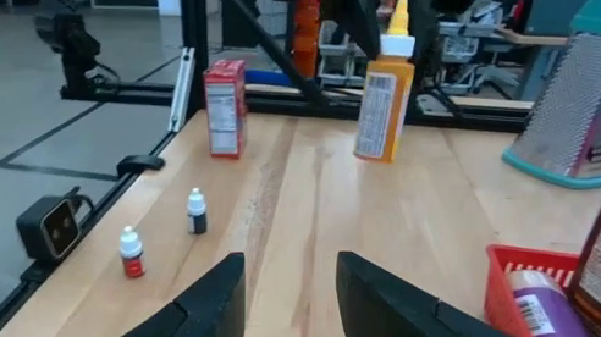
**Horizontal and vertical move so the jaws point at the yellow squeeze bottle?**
9.4 cm to the right and 4.3 cm up

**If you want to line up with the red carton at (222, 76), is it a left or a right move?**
left

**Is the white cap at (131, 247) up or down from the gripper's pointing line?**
down

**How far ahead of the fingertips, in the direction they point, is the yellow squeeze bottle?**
21.3 cm

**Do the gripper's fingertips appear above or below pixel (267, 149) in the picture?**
below

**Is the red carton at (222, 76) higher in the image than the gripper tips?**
yes

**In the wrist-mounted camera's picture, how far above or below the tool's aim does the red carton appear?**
2.7 cm up

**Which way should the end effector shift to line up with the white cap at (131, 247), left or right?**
left

